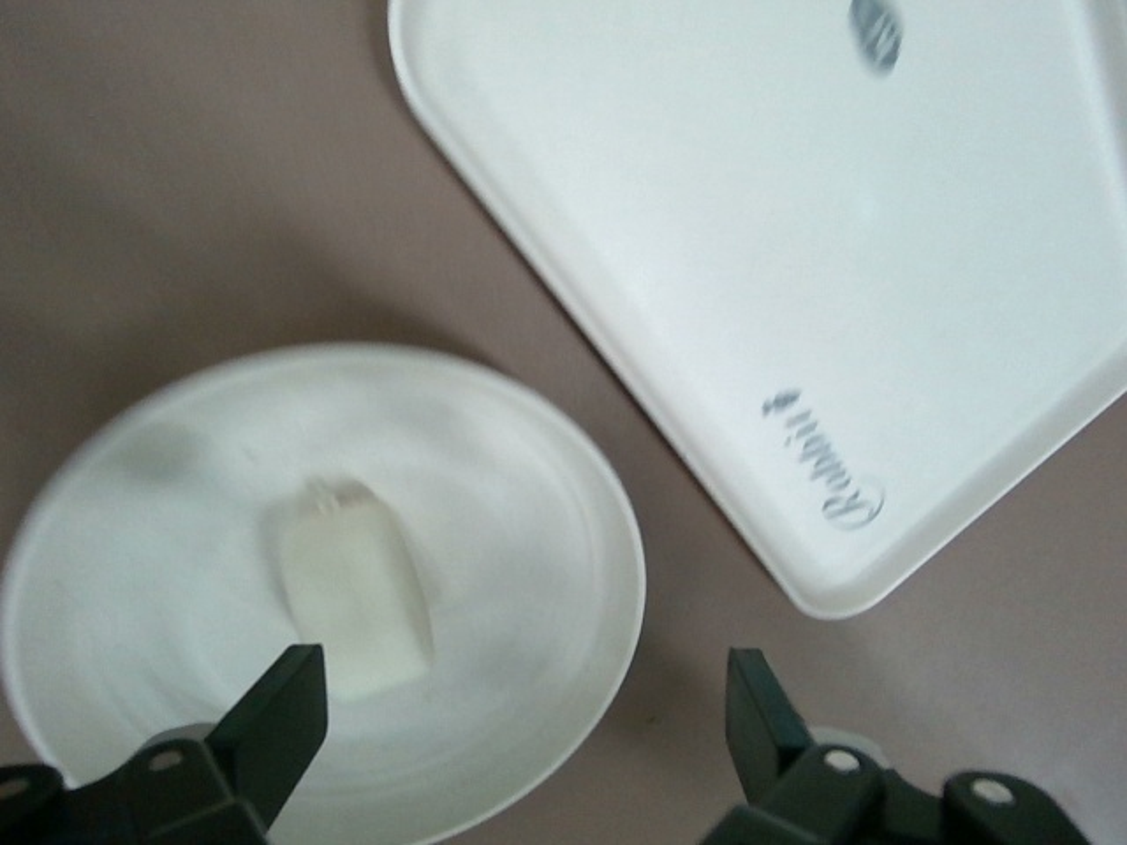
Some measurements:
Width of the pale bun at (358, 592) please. Close to 1.8 in.
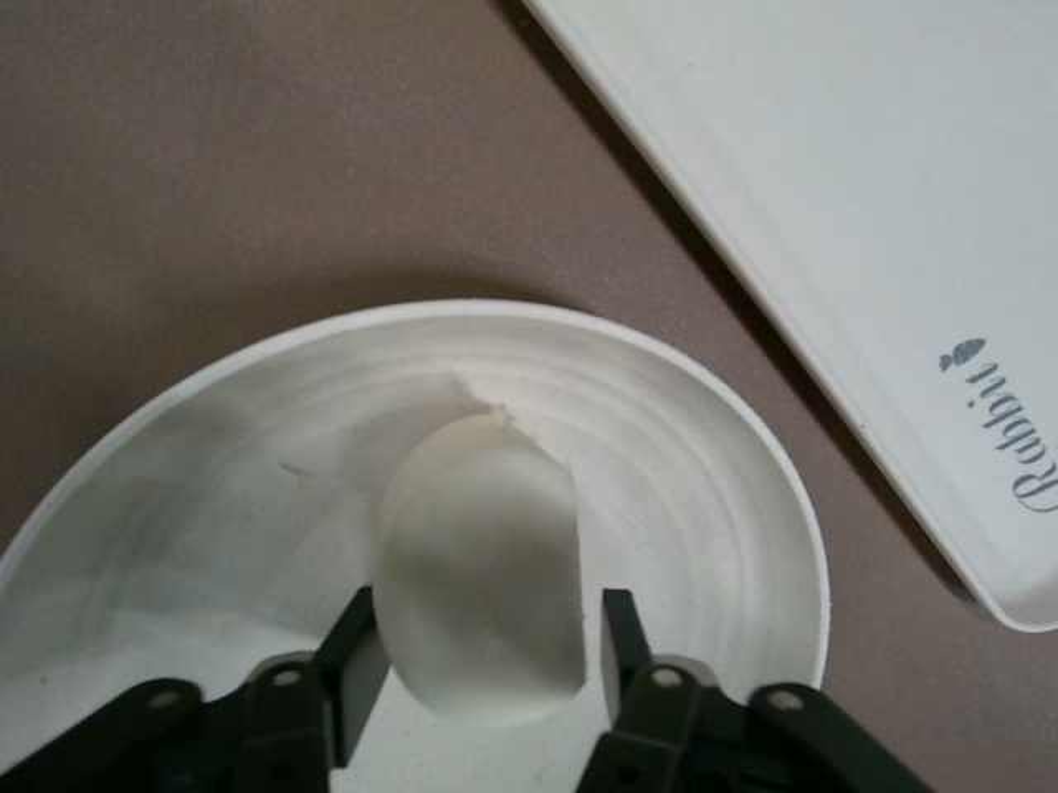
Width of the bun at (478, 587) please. Close to 1.7 in.
